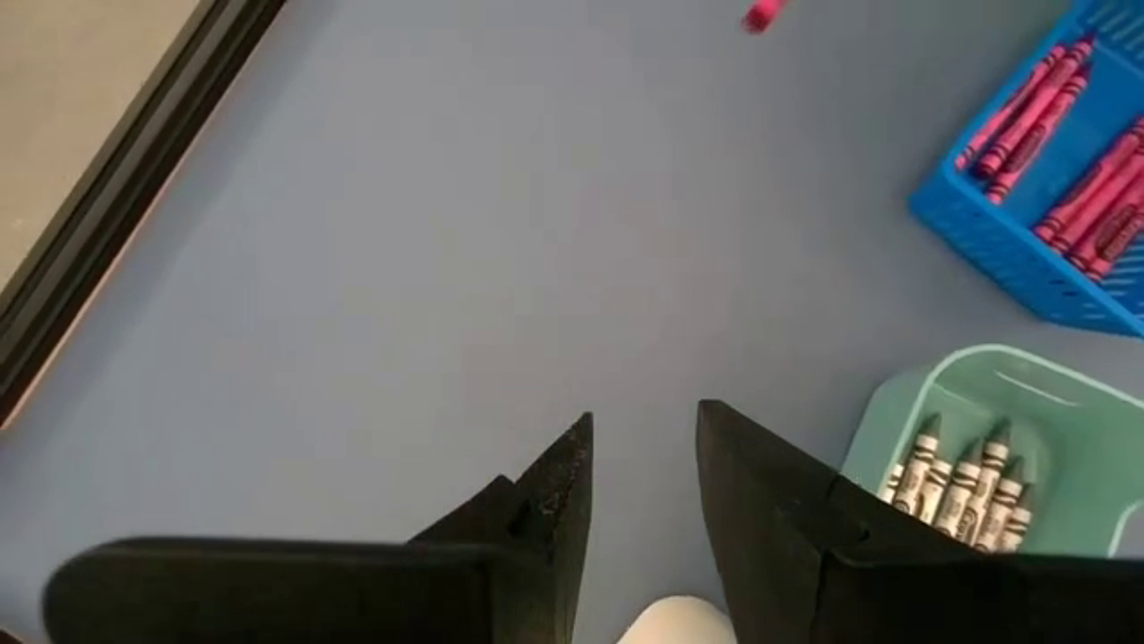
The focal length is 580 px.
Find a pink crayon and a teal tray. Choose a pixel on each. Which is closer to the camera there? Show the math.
Pink crayon: pixel (1078, 54), depth: about 27.1 cm
Teal tray: pixel (1078, 421), depth: about 23.3 cm
Compare the depths: 23.3 < 27.1
Closer: teal tray
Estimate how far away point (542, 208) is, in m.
0.280
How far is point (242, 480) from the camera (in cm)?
27.0
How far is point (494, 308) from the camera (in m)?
0.276
